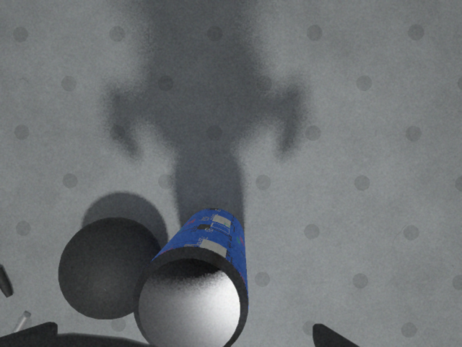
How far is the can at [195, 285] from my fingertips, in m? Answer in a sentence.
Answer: The distance from the fingertips to the can at [195, 285] is 0.026 metres.
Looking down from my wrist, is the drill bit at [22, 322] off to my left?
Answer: Yes.
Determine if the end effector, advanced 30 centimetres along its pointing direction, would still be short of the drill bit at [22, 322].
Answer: No.
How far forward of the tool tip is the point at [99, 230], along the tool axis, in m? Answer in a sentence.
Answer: In the gripper's forward direction, the gap from the tips to the point at [99, 230] measures 0.103 metres.
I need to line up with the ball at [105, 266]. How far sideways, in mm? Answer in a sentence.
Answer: Seen from the wrist camera, the ball at [105, 266] is offset from the fingertips by 66 millimetres left.
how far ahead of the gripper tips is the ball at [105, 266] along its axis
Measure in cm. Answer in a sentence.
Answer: In the gripper's forward direction, the gap from the tips to the ball at [105, 266] measures 8.9 centimetres.
